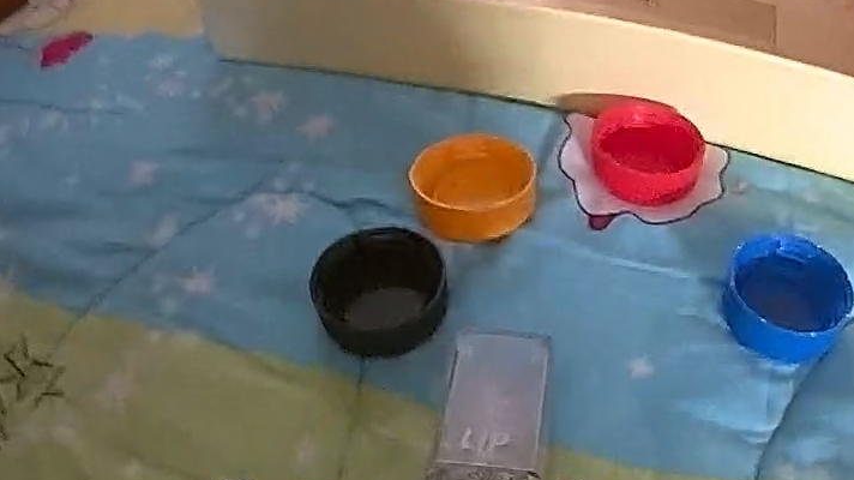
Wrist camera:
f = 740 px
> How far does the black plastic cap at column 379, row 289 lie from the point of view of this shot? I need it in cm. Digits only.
16.6
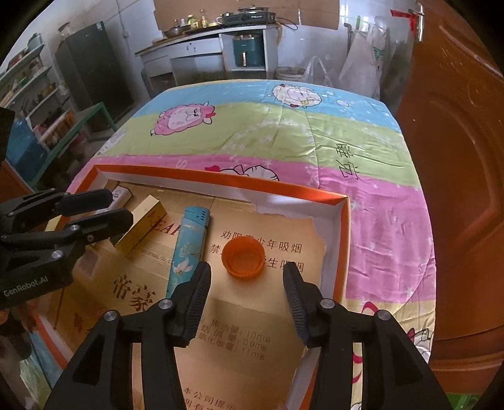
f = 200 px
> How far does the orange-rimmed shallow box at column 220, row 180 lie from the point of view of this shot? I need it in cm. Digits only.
15.9
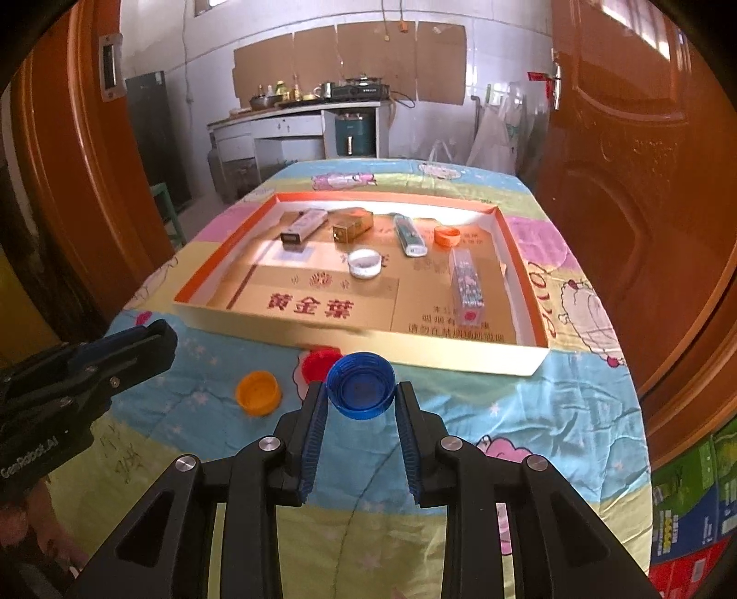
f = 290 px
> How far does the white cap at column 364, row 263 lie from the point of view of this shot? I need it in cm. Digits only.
25.5
